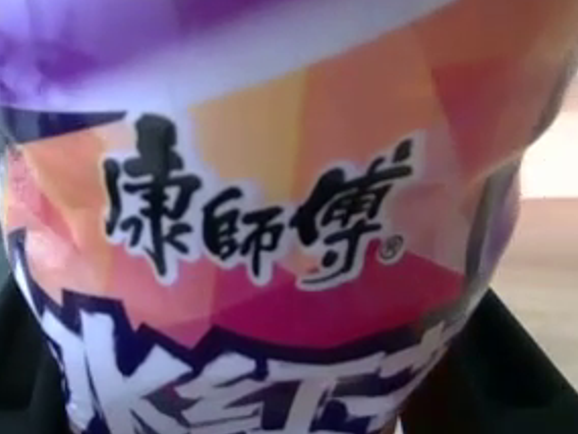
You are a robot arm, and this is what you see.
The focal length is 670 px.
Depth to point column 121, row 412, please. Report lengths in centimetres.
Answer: Around 7.4cm.
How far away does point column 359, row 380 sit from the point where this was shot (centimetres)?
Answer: 7.6cm from the camera.
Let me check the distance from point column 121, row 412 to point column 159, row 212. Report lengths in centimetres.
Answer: 2.8cm or so.
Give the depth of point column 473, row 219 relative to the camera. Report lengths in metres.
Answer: Around 0.069m.
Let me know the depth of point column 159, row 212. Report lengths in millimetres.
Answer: Estimated at 59mm.
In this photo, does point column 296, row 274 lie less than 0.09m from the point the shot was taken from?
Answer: yes
